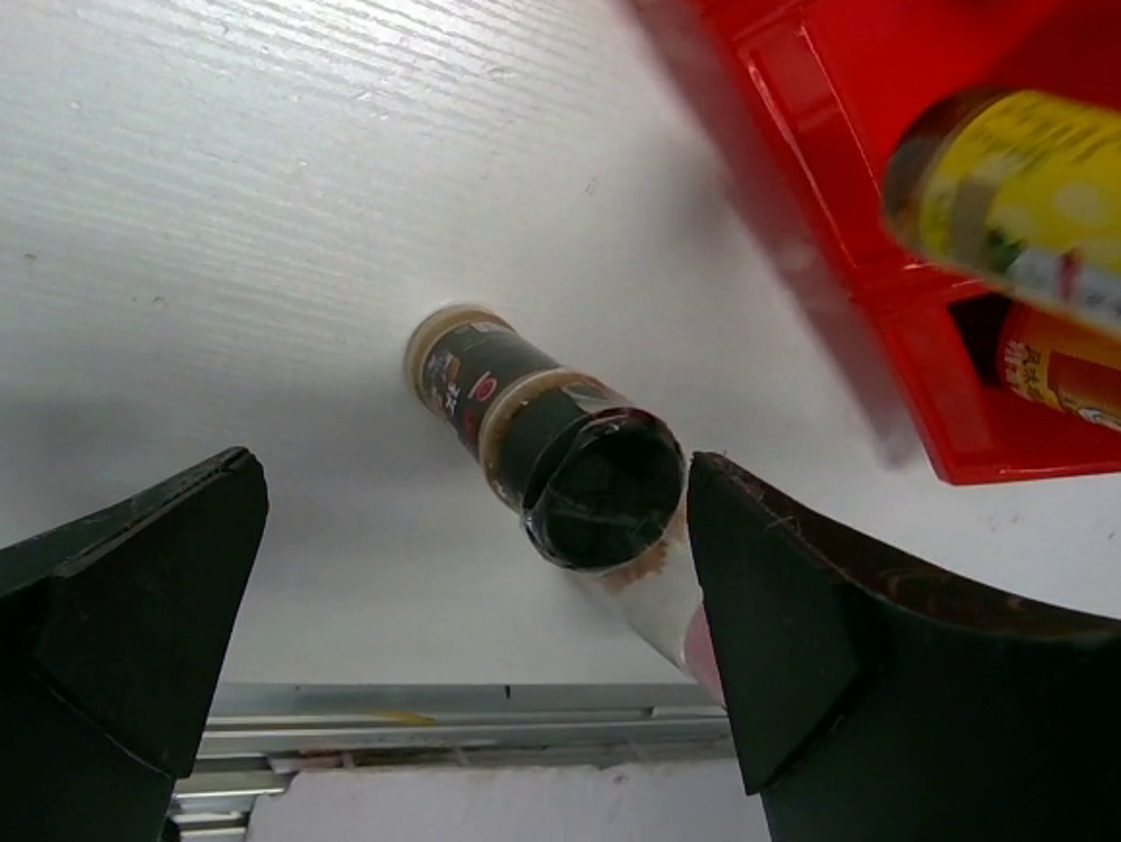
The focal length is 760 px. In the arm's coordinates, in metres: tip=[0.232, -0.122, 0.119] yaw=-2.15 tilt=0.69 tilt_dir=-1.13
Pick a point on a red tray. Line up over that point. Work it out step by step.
Red tray: at (846, 18)
Going straight down, the gripper lands at: (345, 338)
Error right in the picture ≈ 0.185 m
Error up in the picture ≈ 0.105 m
Picture right, in the arm's axes = (cos(yaw), sin(yaw)) = (cos(-2.15), sin(-2.15)) = (-0.547, -0.837)
Picture up, in the arm's axes = (-sin(yaw), cos(yaw)) = (0.837, -0.547)
Move = error right × picture right + error up × picture up = 0.185 × (-0.547, -0.837) + 0.105 × (0.837, -0.547) = (-0.013, -0.212) m
Target = tip + move = (0.232, -0.122) + (-0.013, -0.212) = (0.219, -0.334) m
Length of the move = √((-0.013)² + (-0.212)²) = 0.212 m
Lined up to begin with (within 0.02 m)? 0.212 ≥ 0.02, so no
